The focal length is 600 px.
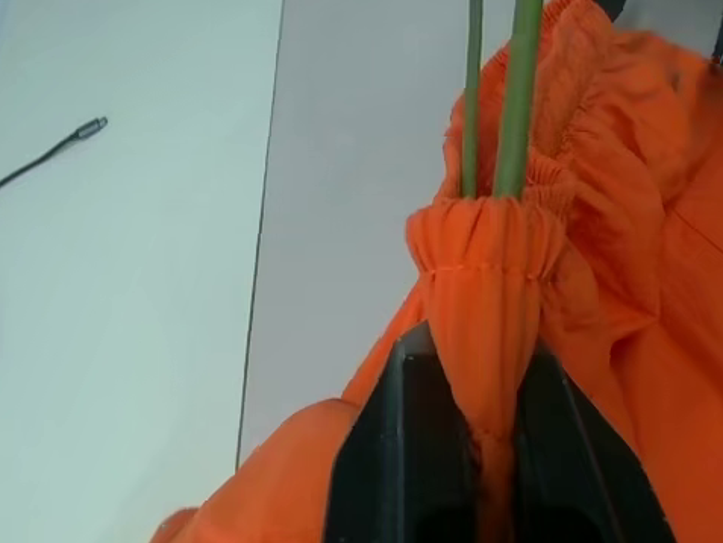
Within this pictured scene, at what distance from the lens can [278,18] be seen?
18.08 inches

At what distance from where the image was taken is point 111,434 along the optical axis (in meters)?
0.348

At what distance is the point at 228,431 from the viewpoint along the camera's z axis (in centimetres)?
31.1

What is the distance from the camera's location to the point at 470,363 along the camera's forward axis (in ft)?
0.220

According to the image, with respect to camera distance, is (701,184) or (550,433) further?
(701,184)

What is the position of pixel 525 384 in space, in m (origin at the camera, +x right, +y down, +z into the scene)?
(0.019, 0.013, 0.068)

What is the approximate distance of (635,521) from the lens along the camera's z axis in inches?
2.29

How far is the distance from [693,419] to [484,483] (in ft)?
0.591

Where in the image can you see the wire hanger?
[522, 70]

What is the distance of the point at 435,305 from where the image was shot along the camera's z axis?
0.071 meters

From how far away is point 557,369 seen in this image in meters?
0.070

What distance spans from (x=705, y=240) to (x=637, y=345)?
6.1 cm

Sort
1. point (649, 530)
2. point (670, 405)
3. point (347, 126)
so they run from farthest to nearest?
1. point (347, 126)
2. point (670, 405)
3. point (649, 530)

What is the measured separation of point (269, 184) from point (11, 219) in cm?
25.2

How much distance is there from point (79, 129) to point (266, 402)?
32.5cm

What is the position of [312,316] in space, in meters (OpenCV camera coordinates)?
(-0.025, 0.024, 0.320)

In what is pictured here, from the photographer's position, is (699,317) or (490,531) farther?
(699,317)

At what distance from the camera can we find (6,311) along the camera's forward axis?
45.0 cm
